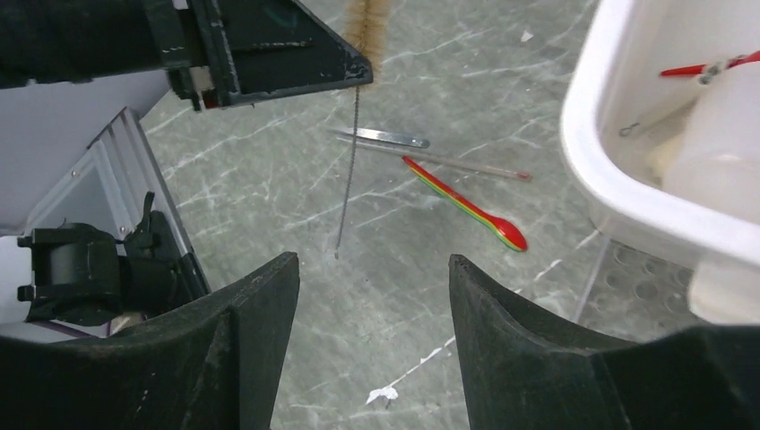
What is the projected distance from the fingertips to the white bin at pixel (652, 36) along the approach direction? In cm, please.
approx. 24.2 centimeters

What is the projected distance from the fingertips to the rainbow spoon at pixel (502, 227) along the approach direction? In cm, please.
approx. 12.3 centimeters

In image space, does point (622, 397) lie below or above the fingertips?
below

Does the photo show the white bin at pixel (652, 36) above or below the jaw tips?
above

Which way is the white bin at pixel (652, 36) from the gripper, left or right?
right

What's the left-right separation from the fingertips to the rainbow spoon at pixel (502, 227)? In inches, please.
4.1 inches right

